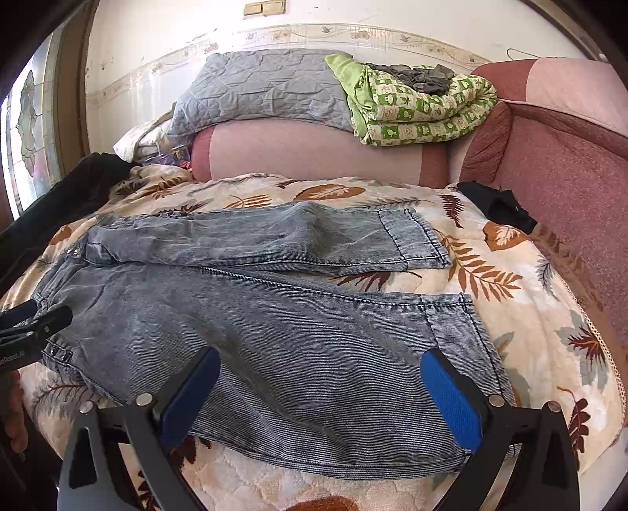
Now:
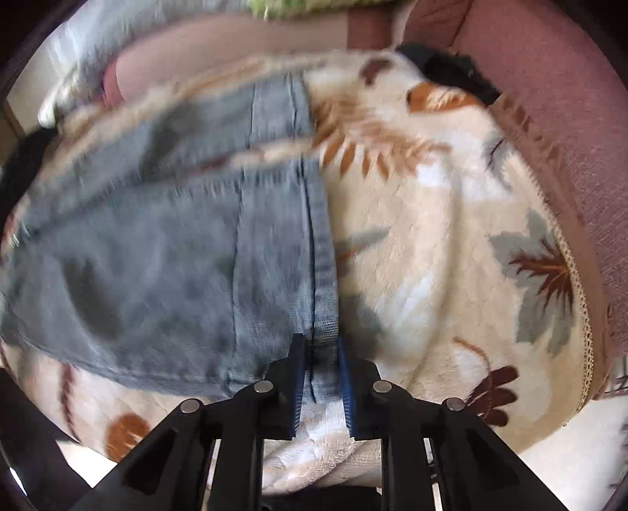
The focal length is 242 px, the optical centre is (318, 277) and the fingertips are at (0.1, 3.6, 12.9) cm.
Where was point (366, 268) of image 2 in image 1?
[510, 355]
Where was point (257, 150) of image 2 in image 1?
[414, 273]
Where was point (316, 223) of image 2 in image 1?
[486, 343]
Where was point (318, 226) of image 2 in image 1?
[488, 345]
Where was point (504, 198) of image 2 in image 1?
[556, 306]
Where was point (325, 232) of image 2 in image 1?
[493, 348]
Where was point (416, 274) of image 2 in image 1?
[535, 354]
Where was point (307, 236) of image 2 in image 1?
[485, 352]
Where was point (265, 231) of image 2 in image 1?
[457, 347]
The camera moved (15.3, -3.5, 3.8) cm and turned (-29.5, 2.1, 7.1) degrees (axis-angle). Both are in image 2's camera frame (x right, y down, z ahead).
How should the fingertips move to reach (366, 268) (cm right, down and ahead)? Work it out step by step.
Match in image 1: (510, 355)
Lens distortion: too large to triangulate
Estimated depth: about 14.6 cm
Right of the camera = (x - centre x) * depth / focal length = (366 - 318) * 14.6 / 242 = 2.9 cm
Down from the camera = (y - centre y) * depth / focal length = (268 - 277) * 14.6 / 242 = -0.5 cm
From the fingertips = (right, down, depth) - fingertips = (2.9, -0.5, 14.6) - (0.1, 3.6, 12.9) = (2.8, -4.1, 1.7) cm
Between the fingers? no
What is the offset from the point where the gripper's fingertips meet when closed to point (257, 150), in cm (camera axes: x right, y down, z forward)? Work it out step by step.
Match in image 1: (414, 273)
Lens distortion: too large to triangulate
Estimated depth: about 19.8 cm
Right of the camera: about -5.7 cm
Down from the camera: about -11.8 cm
From the fingertips = (right, down, depth) - fingertips = (-5.7, -11.8, 19.8) - (0.1, 3.6, 12.9) = (-5.8, -15.4, 6.9) cm
Between the fingers? no
